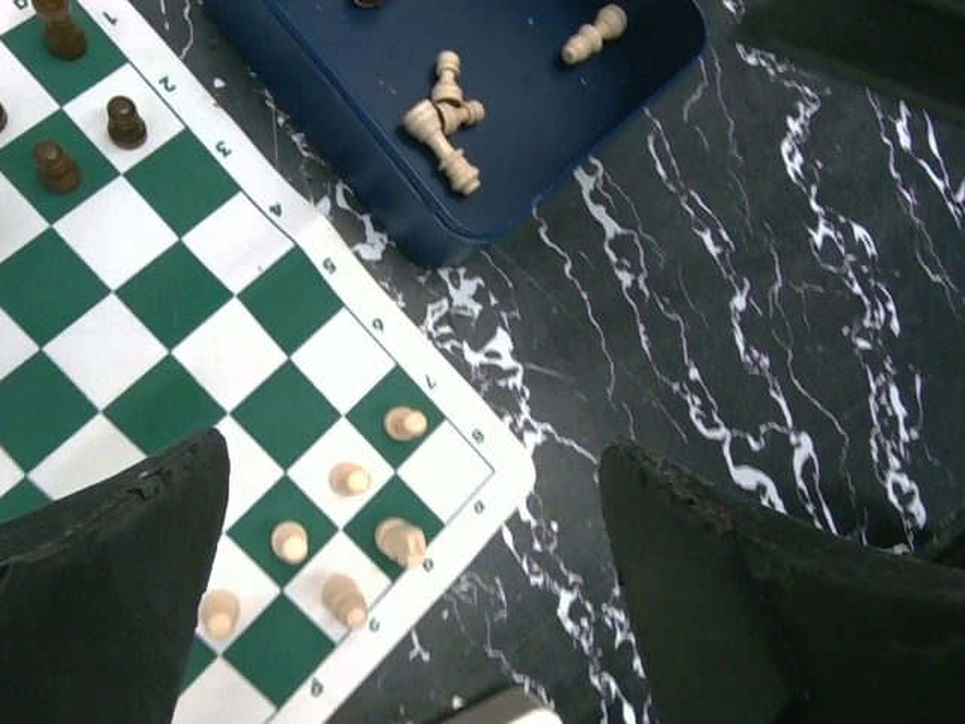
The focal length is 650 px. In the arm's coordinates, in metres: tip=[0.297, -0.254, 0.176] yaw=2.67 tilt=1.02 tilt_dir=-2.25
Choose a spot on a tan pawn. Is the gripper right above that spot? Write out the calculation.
Tan pawn: at (343, 596)
Going straight down, the gripper lands at: (301, 443)
Error right in the picture ≈ 0.020 m
Error up in the picture ≈ -0.067 m
Picture right, in the arm's axes = (cos(yaw), sin(yaw)) = (cos(2.67), sin(2.67)) = (-0.891, 0.454)
Picture up, in the arm's axes = (-sin(yaw), cos(yaw)) = (-0.454, -0.891)
Move = error right * picture right + error up * picture up = 0.020 * (-0.891, 0.454) + (-0.067) * (-0.454, -0.891) = (0.013, 0.069) m
Goal = tip + move = (0.297, -0.254) + (0.013, 0.069) = (0.310, -0.185) m
Length of the move = sqrt(0.013^2 + 0.069^2) = 0.070 m
Lined up (within 0.02 m)? 0.070 >= 0.02, so no
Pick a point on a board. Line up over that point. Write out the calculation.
Board: at (169, 308)
Going straight down, the gripper lands at: (301, 443)
Error right in the picture ≈ -0.059 m
Error up in the picture ≈ 0.059 m
Picture right, in the arm's axes = (cos(yaw), sin(yaw)) = (cos(2.67), sin(2.67)) = (-0.891, 0.454)
Picture up, in the arm's axes = (-sin(yaw), cos(yaw)) = (-0.454, -0.891)
Move = error right * picture right + error up * picture up = -0.059 * (-0.891, 0.454) + 0.059 * (-0.454, -0.891) = (0.026, -0.079) m
Goal = tip + move = (0.297, -0.254) + (0.026, -0.079) = (0.323, -0.333) m
Length of the move = sqrt(0.026^2 + (-0.079)^2) = 0.083 m
Already lined up (within 0.02 m)? 0.083 >= 0.02, so no
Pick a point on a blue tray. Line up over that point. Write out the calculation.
Blue tray: at (343, 38)
Going straight down, the gripper lands at: (301, 443)
Error right in the picture ≈ 0.014 m
Error up in the picture ≈ 0.199 m
Picture right, in the arm's axes = (cos(yaw), sin(yaw)) = (cos(2.67), sin(2.67)) = (-0.891, 0.454)
Picture up, in the arm's axes = (-sin(yaw), cos(yaw)) = (-0.454, -0.891)
Move = error right * picture right + error up * picture up = 0.014 * (-0.891, 0.454) + 0.199 * (-0.454, -0.891) = (-0.103, -0.171) m
Goal = tip + move = (0.297, -0.254) + (-0.103, -0.171) = (0.194, -0.425) m
Length of the move = sqrt((-0.103)^2 + (-0.171)^2) = 0.200 m
Already lined up (within 0.02 m)? 0.200 >= 0.02, so no
